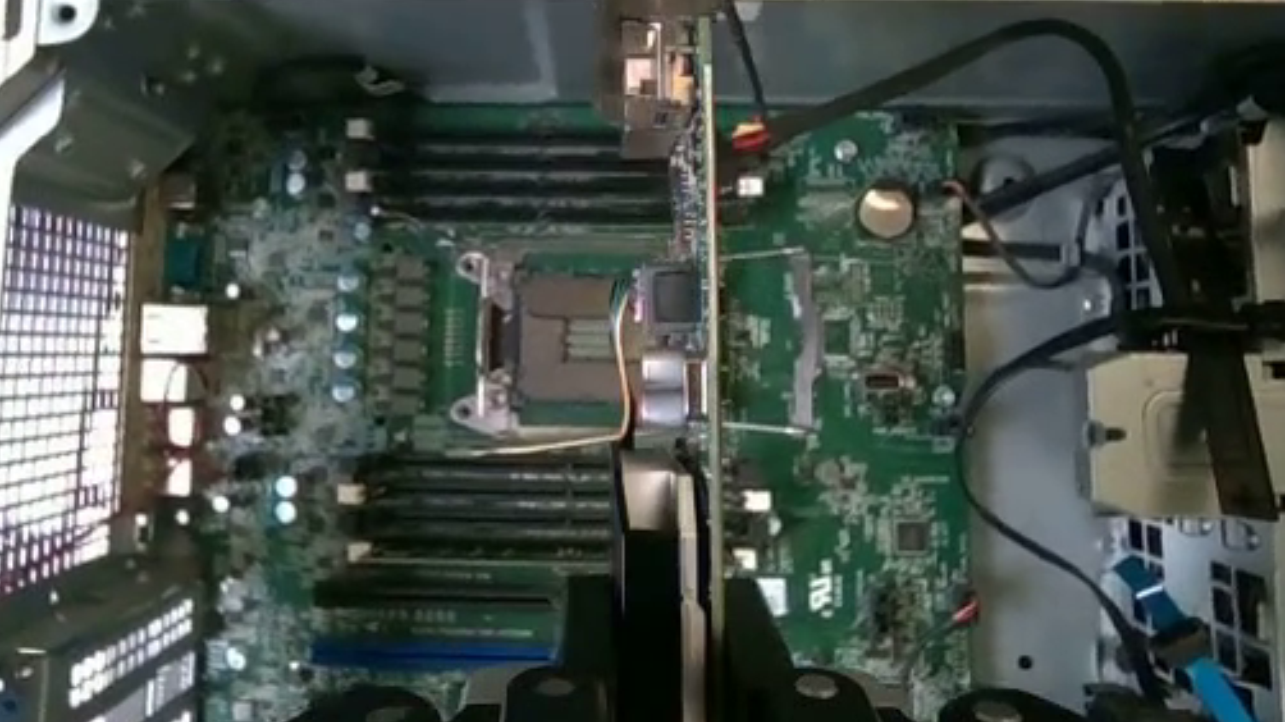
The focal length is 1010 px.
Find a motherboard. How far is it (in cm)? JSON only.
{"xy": [449, 295], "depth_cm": 38.9}
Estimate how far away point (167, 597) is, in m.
0.345
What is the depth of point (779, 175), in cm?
39.1
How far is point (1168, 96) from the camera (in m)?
0.361
